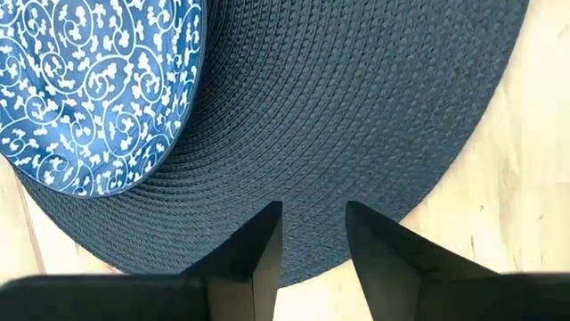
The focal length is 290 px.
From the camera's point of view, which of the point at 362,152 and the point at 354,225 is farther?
the point at 362,152

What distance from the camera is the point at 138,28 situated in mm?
168

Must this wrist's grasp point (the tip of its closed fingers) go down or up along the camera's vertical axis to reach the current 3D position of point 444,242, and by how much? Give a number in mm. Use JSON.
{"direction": "down", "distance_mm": 23}

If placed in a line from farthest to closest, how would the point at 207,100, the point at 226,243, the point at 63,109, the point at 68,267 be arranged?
the point at 68,267 > the point at 63,109 > the point at 207,100 > the point at 226,243

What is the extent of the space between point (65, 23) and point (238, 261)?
21.2 cm

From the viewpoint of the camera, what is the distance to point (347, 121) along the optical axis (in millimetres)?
149

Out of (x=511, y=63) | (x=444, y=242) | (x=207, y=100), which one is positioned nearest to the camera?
(x=511, y=63)

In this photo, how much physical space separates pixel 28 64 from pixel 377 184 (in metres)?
0.249

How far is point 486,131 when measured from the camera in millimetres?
131

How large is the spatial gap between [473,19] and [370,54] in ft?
0.146

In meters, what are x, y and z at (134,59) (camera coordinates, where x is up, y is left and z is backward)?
(0.063, 0.093, -0.173)

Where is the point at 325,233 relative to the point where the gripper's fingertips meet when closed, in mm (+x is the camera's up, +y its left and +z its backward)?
(-22, -12, -56)

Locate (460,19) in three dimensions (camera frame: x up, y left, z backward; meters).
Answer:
(0.064, -0.077, -0.125)

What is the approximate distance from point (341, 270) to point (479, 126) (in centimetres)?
10.5

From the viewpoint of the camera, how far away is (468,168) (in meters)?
0.136

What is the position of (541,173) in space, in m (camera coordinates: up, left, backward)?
(-0.005, -0.114, -0.127)

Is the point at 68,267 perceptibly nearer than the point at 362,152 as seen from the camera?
No

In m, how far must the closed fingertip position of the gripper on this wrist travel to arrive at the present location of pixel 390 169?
0.059

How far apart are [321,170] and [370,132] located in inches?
1.31

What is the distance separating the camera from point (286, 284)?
182mm

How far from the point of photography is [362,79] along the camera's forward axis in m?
0.143

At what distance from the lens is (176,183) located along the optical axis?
7.59 inches

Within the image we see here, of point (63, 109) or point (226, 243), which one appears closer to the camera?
point (226, 243)

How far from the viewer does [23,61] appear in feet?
0.667

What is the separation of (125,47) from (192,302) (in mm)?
186

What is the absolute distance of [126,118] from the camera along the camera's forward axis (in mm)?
184

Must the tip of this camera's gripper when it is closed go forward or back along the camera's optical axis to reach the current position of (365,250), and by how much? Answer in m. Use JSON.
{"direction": "back", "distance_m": 0.025}
